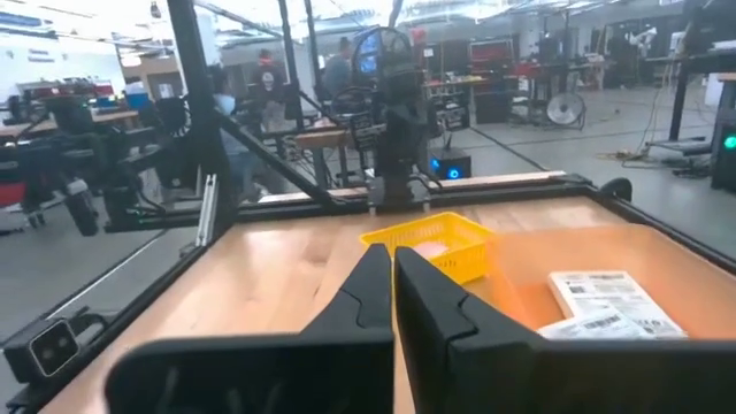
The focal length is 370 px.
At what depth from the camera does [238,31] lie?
2.698 meters

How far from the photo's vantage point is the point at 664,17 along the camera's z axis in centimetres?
427.9

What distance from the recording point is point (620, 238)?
1.415 feet

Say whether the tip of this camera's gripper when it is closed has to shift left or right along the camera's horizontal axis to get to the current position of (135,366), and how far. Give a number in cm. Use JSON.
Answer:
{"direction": "left", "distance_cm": 3.2}

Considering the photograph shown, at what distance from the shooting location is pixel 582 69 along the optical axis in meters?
4.671

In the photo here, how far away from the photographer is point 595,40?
4537 mm

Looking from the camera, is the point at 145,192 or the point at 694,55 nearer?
the point at 145,192

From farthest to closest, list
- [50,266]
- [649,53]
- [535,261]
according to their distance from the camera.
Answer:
[649,53], [50,266], [535,261]

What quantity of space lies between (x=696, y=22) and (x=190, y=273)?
488.3 centimetres

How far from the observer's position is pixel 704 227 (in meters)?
2.392

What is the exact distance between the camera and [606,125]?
4.565 m

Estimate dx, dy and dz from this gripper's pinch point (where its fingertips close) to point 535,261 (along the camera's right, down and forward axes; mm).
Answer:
(192, 48, 338)

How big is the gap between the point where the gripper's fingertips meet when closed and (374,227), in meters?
0.581

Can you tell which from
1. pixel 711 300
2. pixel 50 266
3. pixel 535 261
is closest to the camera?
pixel 711 300

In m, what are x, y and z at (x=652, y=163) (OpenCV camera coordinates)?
(2.865, -0.420, 3.699)

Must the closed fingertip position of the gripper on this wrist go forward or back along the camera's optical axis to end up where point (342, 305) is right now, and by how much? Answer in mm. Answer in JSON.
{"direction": "back", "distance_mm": 41}

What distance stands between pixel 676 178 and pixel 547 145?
1324 millimetres

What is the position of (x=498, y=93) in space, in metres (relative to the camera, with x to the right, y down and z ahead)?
(1.722, -1.461, 4.847)

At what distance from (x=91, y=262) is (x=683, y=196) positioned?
4.402 meters

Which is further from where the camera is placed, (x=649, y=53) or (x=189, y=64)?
(x=649, y=53)

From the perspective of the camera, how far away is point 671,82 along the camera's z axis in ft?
12.656

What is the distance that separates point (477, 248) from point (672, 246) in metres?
0.197

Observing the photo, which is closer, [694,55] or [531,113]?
[694,55]

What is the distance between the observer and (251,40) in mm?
2690

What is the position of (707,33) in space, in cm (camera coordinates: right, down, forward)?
(324.4, -163.2, 352.3)

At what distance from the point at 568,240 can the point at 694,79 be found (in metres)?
4.820

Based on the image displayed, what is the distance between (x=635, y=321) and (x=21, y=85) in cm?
512.8
